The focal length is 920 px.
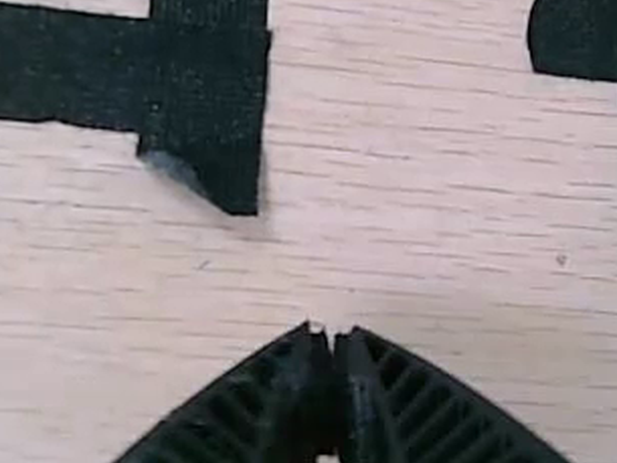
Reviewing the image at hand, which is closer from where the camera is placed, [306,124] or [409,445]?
[409,445]

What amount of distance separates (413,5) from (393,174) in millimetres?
30

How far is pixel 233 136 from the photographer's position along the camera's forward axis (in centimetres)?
14.7

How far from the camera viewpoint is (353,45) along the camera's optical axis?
0.15 meters

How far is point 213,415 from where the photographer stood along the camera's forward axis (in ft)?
0.36

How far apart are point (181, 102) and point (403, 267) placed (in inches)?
1.72

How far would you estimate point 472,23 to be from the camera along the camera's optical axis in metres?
0.15

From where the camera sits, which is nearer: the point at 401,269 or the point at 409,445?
the point at 409,445

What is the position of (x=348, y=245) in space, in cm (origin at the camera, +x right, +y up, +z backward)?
(0.6, -0.2, -14.5)

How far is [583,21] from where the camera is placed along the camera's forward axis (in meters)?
0.15

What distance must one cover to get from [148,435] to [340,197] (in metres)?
0.05

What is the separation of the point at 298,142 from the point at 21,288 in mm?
47

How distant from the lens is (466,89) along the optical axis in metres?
0.15

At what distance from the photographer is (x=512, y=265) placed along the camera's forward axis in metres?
0.15

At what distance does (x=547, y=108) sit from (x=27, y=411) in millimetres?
94

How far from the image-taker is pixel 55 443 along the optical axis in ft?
0.45

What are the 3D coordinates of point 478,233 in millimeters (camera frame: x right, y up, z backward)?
(27, 0, -147)

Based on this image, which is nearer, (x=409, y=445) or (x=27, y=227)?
(x=409, y=445)

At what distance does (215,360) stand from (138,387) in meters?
0.01

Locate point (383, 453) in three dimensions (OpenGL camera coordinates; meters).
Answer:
(0.009, -0.027, -0.110)

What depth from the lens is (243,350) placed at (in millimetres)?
141
